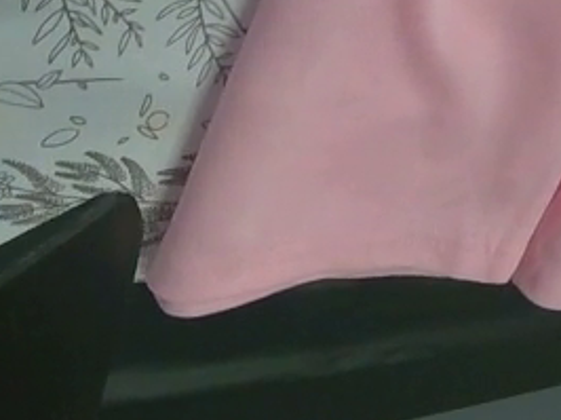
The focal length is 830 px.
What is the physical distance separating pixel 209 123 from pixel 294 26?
35 millimetres

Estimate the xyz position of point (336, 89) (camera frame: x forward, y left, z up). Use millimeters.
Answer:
(230, -16, 34)

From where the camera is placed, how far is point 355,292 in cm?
31.5

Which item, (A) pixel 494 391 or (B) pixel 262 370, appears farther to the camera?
(A) pixel 494 391

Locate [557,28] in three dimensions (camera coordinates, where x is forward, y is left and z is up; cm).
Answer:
(24.3, -8.5, 5.5)

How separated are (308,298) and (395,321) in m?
0.055

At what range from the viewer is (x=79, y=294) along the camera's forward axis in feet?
0.427

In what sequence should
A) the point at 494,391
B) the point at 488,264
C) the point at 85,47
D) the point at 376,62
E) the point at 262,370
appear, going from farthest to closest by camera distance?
1. the point at 494,391
2. the point at 262,370
3. the point at 488,264
4. the point at 376,62
5. the point at 85,47

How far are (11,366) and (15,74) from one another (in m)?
0.097

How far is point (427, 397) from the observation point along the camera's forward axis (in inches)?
16.23

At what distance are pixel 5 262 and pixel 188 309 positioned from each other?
13.9 cm

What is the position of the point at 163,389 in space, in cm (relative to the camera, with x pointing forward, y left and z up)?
(31.0, 4.1, -6.3)

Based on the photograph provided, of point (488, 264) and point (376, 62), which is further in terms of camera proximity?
point (488, 264)

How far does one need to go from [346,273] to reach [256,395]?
0.082 metres

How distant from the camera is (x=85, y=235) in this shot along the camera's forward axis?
131mm

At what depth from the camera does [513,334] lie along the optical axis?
402 mm

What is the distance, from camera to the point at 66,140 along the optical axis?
8.18 inches

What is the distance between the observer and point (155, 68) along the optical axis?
20.2 cm

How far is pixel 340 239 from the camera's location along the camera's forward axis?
276mm

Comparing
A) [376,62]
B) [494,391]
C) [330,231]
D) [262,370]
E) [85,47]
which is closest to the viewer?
[85,47]

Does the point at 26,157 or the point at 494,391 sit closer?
the point at 26,157

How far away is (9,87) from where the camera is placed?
191mm
